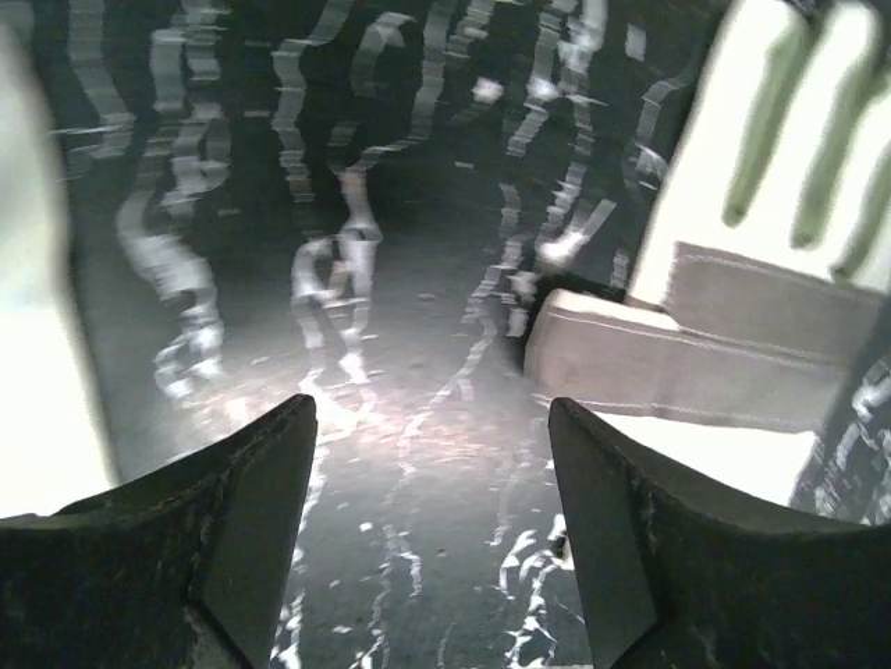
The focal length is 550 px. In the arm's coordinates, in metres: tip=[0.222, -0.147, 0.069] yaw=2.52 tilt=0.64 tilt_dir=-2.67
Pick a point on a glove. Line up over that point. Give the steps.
Glove: pixel (53, 446)
Spot straight below the gripper: (381, 340)
Gap right in the image ≈ -0.111 m
Gap up in the image ≈ -0.024 m
Image right, in the arm's axes = (cos(yaw), sin(yaw)) = (cos(2.52), sin(2.52)) = (-0.813, 0.582)
Image up, in the arm's axes = (-sin(yaw), cos(yaw)) = (-0.582, -0.813)
Move = gap right × image right + gap up × image up = -0.111 × (-0.813, 0.582) + (-0.024) × (-0.582, -0.813) = (0.104, -0.045) m
New position = tip + move = (0.222, -0.147) + (0.104, -0.045) = (0.326, -0.192) m
Length of the move = √(0.104² + (-0.045)²) = 0.113 m
Already lined up (within 0.02 m)? 0.113 ≥ 0.02, so no
